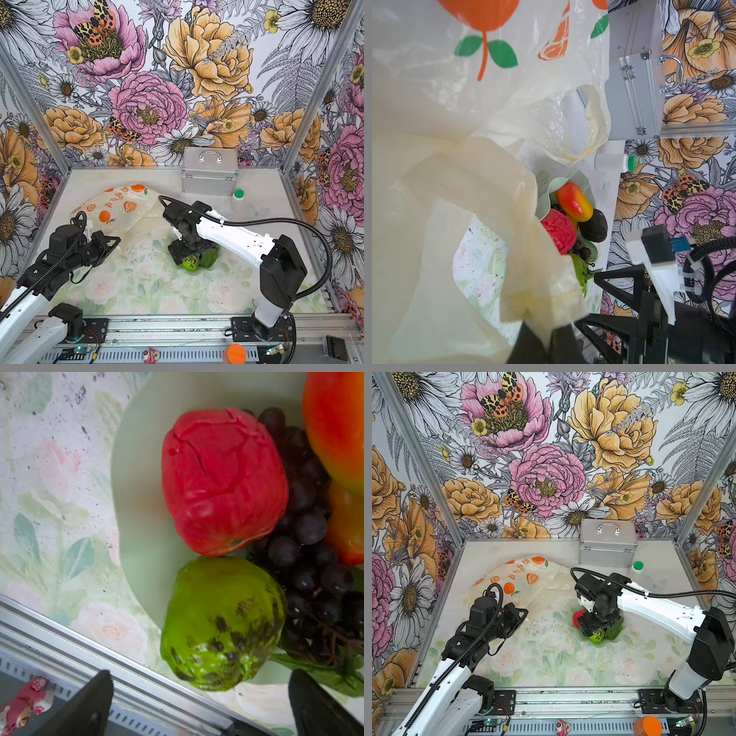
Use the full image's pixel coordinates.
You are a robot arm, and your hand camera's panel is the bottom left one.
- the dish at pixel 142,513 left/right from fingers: left by 3 centimeters
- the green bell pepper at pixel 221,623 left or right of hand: right
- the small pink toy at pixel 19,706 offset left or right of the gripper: left by 22 centimeters
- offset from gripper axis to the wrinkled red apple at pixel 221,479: right by 1 centimeter; up by 8 centimeters
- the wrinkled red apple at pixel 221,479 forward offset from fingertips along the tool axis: 3 centimeters
